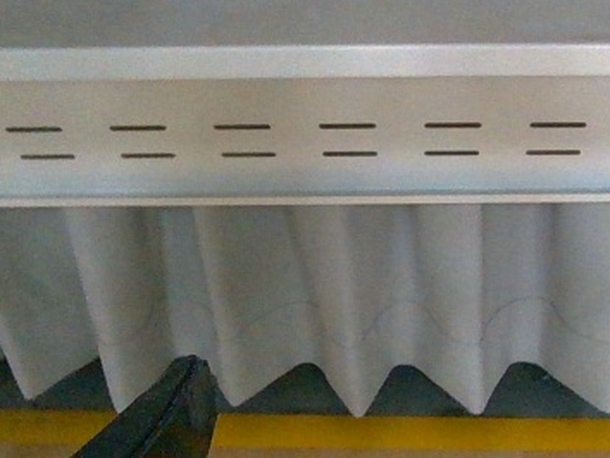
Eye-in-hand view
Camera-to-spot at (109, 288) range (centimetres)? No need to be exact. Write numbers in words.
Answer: seventy-six centimetres
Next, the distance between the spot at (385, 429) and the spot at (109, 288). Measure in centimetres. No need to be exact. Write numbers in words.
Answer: thirty-four centimetres
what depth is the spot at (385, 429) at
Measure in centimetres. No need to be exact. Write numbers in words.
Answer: seventy-eight centimetres
